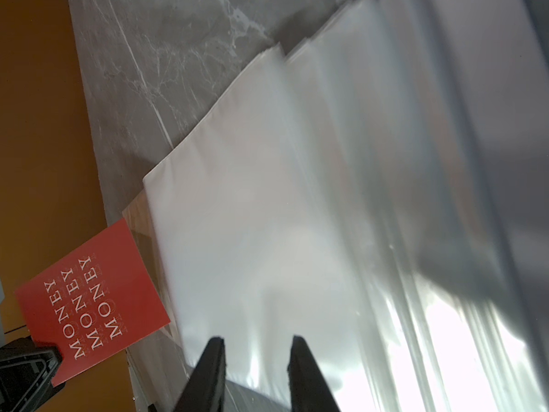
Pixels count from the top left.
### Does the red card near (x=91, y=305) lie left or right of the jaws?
To bring the tool in line with the red card near (x=91, y=305), nudge it left.

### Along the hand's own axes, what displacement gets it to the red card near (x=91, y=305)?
In the end effector's own frame, reaching the red card near (x=91, y=305) takes a move of 14.9 cm to the left, 13.3 cm down and 13.7 cm forward.

